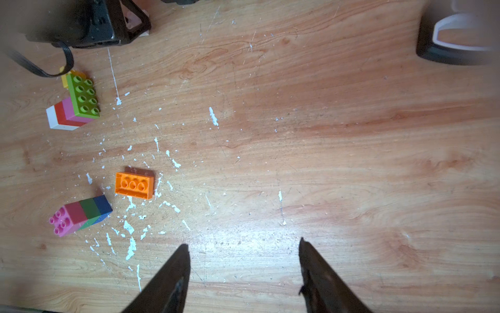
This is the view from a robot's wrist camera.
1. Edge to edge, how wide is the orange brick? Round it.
Around 3 centimetres, I'd say.
